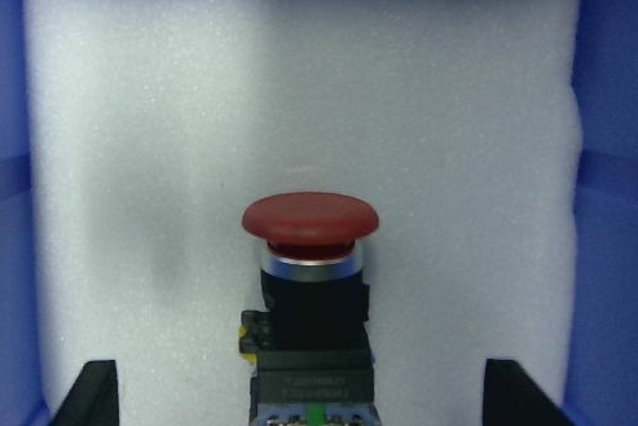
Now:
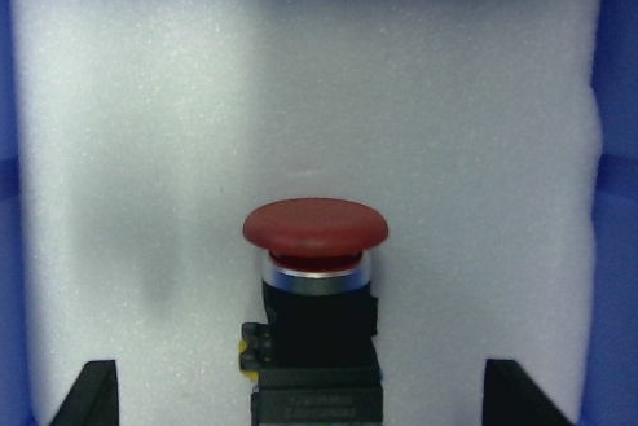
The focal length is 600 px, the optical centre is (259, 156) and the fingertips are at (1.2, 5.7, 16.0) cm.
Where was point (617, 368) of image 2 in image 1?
[598, 356]
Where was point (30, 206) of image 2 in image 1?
[41, 200]
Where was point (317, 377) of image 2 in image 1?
[312, 359]
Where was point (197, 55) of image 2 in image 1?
[199, 57]
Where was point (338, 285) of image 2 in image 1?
[331, 273]
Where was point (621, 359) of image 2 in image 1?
[602, 347]
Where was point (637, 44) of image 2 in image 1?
[612, 47]
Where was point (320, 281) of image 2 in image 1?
[314, 269]
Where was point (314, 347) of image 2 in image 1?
[309, 331]
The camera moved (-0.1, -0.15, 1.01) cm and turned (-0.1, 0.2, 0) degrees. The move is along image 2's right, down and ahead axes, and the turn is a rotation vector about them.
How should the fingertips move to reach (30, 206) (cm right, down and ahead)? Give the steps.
Match in image 1: (41, 200)
Lens distortion: small
Without the rotation = (41, 200) rotated by (0.1, -0.2, 0) degrees = (39, 199)
Shift in x = 39 - 30 = 9 px, too small to triangulate
Depth ≈ 18.1 cm
Right of the camera = (x - centre x) * depth / focal length = (30 - 259) * 18.1 / 600 = -6.9 cm
Down from the camera = (y - centre y) * depth / focal length = (206 - 156) * 18.1 / 600 = 1.5 cm
From the fingertips = (right, down, depth) - fingertips = (-6.9, 1.5, 18.1) - (1.2, 5.7, 16.0) = (-8.1, -4.2, 2.1) cm
Between the fingers? no
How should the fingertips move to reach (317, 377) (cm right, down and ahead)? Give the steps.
Match in image 1: (312, 359)
Lens distortion: small
Without the rotation = (312, 359) rotated by (0.1, -0.2, 0) degrees = (310, 358)
Shift in y = 358 - 377 = -19 px
Pixels from centre = 358 - 156 = 202 px
Depth = (focal length * move down - pixels from centre * move ahead) / shift = (600 * (-0.15) - 202 * 1.01) / (-19) = (-90 - 204.02) / (-19) = -294.02 / (-19) = 15.5 cm
Right of the camera = (x - centre x) * depth / focal length = (317 - 259) * 15.5 / 600 = 1.5 cm
Down from the camera = (y - centre y) * depth / focal length = (377 - 156) * 15.5 / 600 = 5.7 cm
From the fingertips = (right, down, depth) - fingertips = (1.5, 5.7, 15.5) - (1.2, 5.7, 16.0) = (0.3, 0.0, -0.5) cm
Between the fingers? yes
